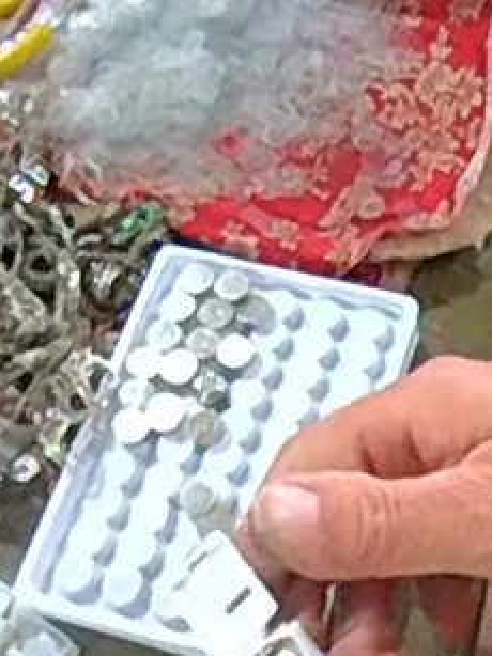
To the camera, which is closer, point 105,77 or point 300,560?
point 300,560

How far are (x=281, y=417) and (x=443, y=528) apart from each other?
138 millimetres

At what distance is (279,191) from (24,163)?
95mm

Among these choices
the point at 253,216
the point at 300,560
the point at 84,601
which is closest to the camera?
the point at 300,560

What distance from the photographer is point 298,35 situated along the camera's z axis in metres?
0.472

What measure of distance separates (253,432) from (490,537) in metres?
0.144

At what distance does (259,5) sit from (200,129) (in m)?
0.063

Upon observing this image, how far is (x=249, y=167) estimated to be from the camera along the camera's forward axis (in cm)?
44.6

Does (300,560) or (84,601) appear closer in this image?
(300,560)

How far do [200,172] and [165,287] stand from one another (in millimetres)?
56

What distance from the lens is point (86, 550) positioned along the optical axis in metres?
0.376

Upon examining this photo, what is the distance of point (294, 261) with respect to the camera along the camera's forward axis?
0.417 meters

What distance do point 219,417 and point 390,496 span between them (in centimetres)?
13.6

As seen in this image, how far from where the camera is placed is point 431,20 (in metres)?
0.466

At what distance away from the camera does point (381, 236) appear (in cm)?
41.9

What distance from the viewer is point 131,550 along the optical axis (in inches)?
14.76

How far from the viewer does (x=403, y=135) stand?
1.464ft

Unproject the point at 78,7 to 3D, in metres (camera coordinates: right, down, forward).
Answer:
(-0.068, -0.131, 0.491)

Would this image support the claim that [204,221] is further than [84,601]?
Yes

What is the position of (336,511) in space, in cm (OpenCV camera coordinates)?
(2.0, 4.0, 25.8)

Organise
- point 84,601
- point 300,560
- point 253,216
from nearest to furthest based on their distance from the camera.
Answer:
1. point 300,560
2. point 84,601
3. point 253,216

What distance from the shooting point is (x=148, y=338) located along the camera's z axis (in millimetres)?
403

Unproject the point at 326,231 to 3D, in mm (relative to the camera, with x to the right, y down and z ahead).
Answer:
(29, -35, 429)
